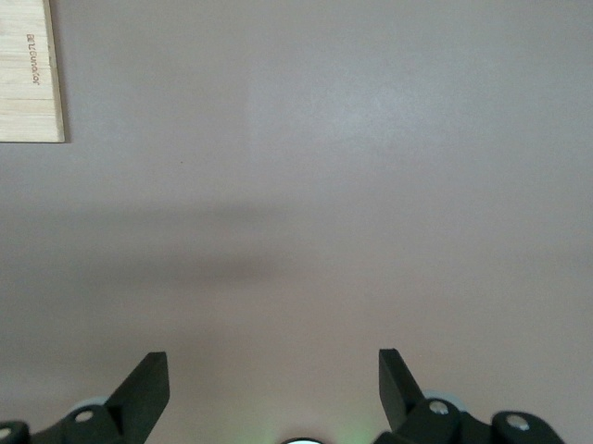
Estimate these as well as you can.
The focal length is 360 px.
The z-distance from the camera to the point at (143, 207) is 592mm.
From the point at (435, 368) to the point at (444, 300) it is 133mm.
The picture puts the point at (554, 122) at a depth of 563mm.
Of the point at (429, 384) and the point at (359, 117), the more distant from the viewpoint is the point at (429, 384).
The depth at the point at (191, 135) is 569mm.
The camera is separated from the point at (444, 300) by 622mm.
